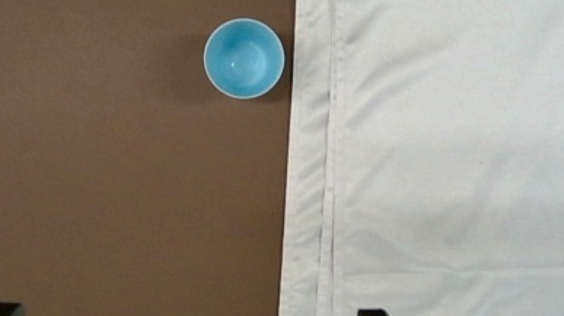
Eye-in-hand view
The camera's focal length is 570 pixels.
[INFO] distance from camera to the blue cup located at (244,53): 60.7 cm
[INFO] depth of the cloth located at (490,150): 61.9 cm
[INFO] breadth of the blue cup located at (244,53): 8.1 cm
